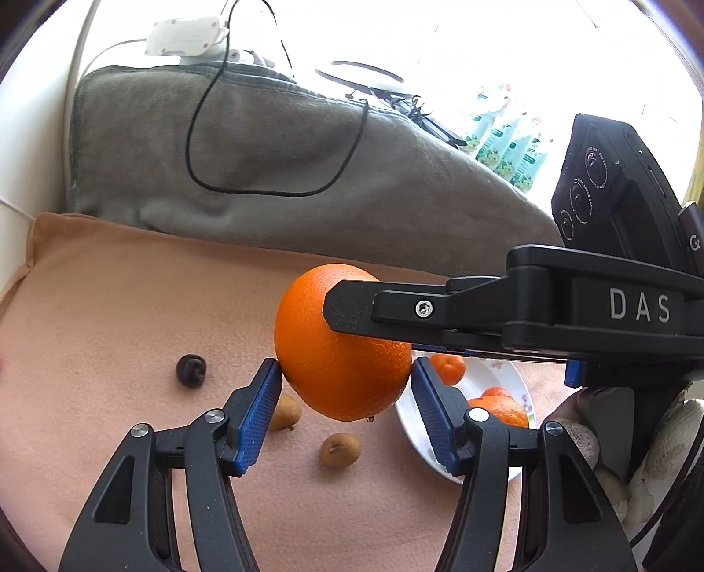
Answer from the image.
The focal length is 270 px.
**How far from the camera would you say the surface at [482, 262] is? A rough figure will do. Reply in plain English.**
16 inches or so.

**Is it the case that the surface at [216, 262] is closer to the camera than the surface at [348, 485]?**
No

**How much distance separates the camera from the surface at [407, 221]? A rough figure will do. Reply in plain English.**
12 inches from the camera.

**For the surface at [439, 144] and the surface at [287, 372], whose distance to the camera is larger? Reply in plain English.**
The surface at [439, 144] lies farther out.

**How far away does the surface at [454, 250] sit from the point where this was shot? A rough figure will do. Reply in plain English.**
Around 14 inches.

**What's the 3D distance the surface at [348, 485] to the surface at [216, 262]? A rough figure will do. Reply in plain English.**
Approximately 10 inches.

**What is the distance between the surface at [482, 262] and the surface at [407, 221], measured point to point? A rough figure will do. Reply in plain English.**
Roughly 7 inches in a straight line.

